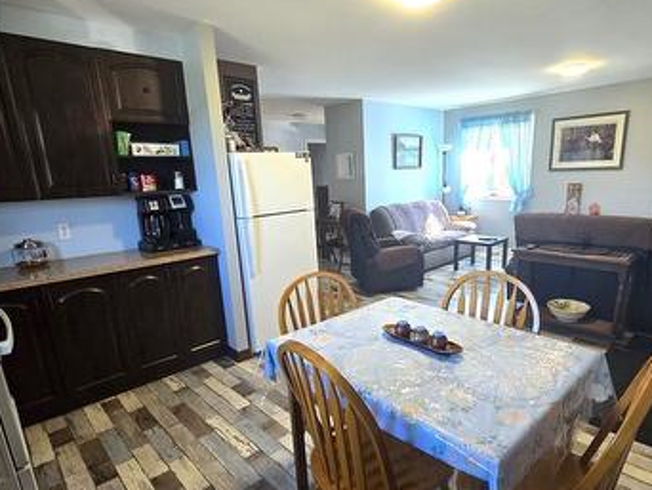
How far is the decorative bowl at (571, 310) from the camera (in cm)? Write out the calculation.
Endpoints: (546, 305), (590, 310)
True span ≈ 37.0 cm
Span in pixels = √((590 - 546)² + (310 - 305)²) = 44 px
Focal length ≈ 390 px
Depth = focal length · true span / span in pixels = 390 · 37.0 / 44 = 328.0 cm
